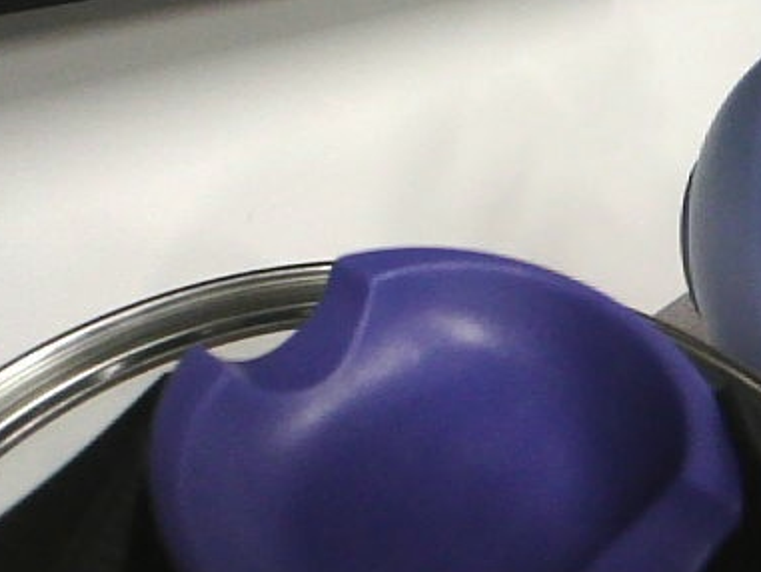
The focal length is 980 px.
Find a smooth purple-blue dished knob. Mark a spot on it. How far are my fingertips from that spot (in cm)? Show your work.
Where the fingertips would meet: pixel (449, 448), depth ≈ 11.6 cm
Smooth purple-blue dished knob: pixel (472, 487), depth ≈ 9.7 cm
Forward = object depth - fingertip depth = 9.7 - 11.6 = -1.9 cm
Right of the fingertips ≈ 0.2 cm
Down from the fingertips ≈ -0.2 cm
Straight-line distance = √(forward² + right² + down²) = √((-1.9)² + 0.2² + (-0.2)²) = 1.9 cm
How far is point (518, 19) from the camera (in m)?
0.485
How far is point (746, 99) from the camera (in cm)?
26.8
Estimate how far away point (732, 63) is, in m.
0.658
